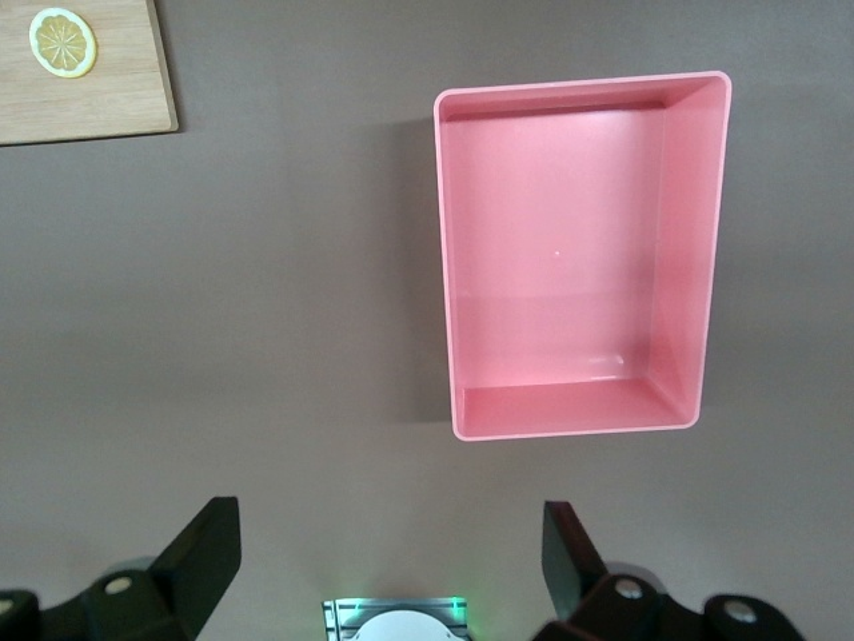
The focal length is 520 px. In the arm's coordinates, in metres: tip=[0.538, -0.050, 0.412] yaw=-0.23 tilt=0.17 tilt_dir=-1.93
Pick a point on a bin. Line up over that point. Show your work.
Bin: pixel (687, 255)
Going straight down, the gripper lands at: (424, 271)
Offset right in the image ~ 0.254 m
Offset up in the image ~ 0.026 m
Image right, in the arm's axes = (cos(yaw), sin(yaw)) = (cos(-0.23), sin(-0.23)) = (0.974, -0.228)
Image up, in the arm's axes = (-sin(yaw), cos(yaw)) = (0.228, 0.974)
Move = offset right * image right + offset up * image up = 0.254 * (0.974, -0.228) + 0.026 * (0.228, 0.974) = (0.253, -0.033) m
Goal = tip + move = (0.538, -0.050) + (0.253, -0.033) = (0.791, -0.083) m
Distance to move = sqrt(0.253**2 + (-0.033)**2) = 0.255 m
Lined up to begin with (within 0.02 m)? 0.255 >= 0.02, so no
